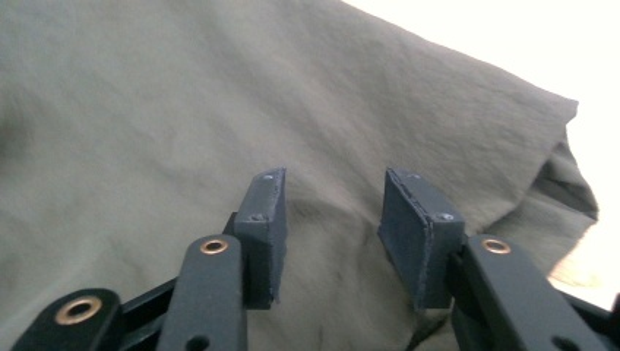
Tell me how far into the scene the spot at pixel (40, 209) sits, measured from the camera.
A) 11.8 centimetres
B) 5.8 centimetres
C) 8.3 centimetres
A
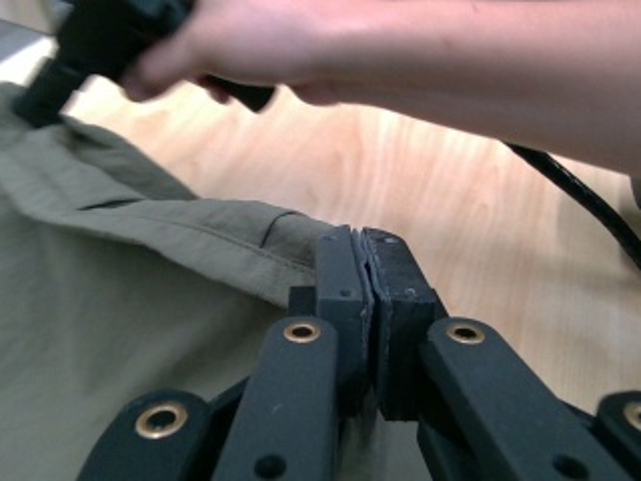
Tell me how far into the scene the spot at pixel (313, 61) sits, measured from the camera.
A) 4.6 centimetres
B) 41.2 centimetres
C) 19.9 centimetres
D) 9.6 centimetres
C
